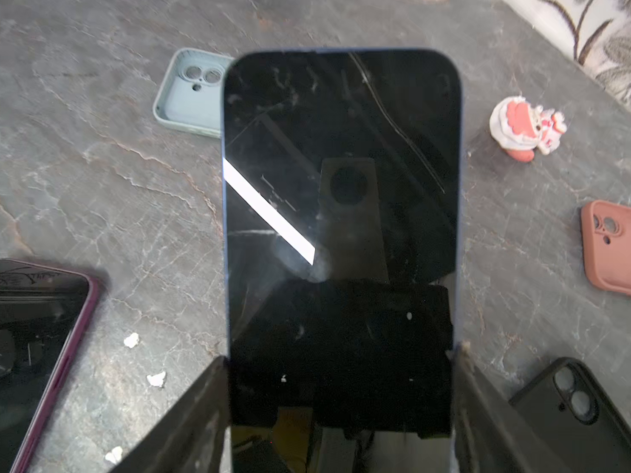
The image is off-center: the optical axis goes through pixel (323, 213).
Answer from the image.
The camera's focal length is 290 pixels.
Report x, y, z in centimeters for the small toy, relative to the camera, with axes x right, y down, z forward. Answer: (16.3, -6.5, 24.9)
